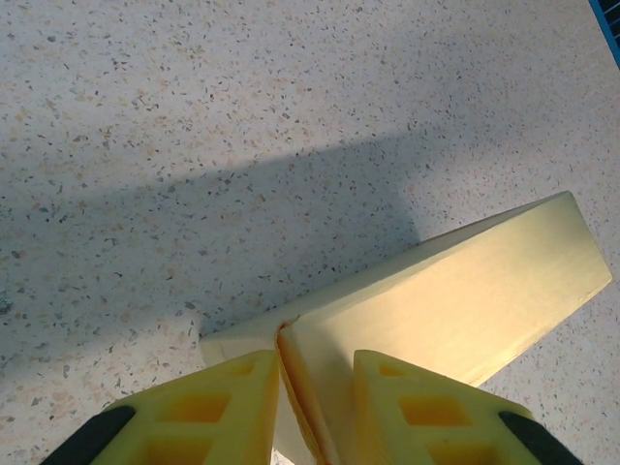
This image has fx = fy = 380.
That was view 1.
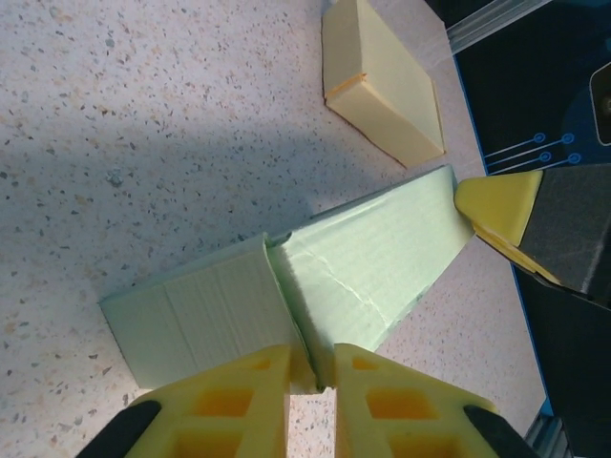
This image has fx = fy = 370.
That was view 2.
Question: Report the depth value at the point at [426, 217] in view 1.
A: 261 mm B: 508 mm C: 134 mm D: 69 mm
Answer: A: 261 mm

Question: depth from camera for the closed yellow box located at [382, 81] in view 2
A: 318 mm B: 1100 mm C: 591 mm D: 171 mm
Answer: A: 318 mm

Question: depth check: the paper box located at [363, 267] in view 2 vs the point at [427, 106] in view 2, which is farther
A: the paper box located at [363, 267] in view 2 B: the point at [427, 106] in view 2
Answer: B: the point at [427, 106] in view 2

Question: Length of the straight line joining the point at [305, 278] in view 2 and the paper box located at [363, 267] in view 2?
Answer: 26 mm.

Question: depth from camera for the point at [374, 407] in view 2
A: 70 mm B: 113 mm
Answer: A: 70 mm

